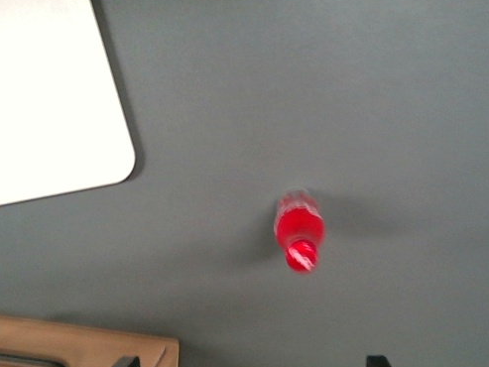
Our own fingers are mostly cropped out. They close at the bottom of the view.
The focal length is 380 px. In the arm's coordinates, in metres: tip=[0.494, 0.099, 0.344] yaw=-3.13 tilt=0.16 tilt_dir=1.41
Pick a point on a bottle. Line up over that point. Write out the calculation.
Bottle: at (299, 228)
Where the gripper would land: (273, 197)
Gap right in the picture ≈ 0.027 m
Gap up in the picture ≈ -0.003 m
Picture right, in the arm's axes = (cos(yaw), sin(yaw)) = (cos(-3.13), sin(-3.13)) = (-1.000, -0.012)
Picture up, in the arm's axes = (-sin(yaw), cos(yaw)) = (0.012, -1.000)
Move = gap right * picture right + gap up * picture up = 0.027 * (-1.000, -0.012) + (-0.003) * (0.012, -1.000) = (-0.027, 0.003) m
Goal = tip + move = (0.494, 0.099) + (-0.027, 0.003) = (0.467, 0.102) m
Length of the move = sqrt((-0.027)^2 + 0.003^2) = 0.027 m
Lined up to begin with (within 0.02 m)? 0.027 >= 0.02, so no
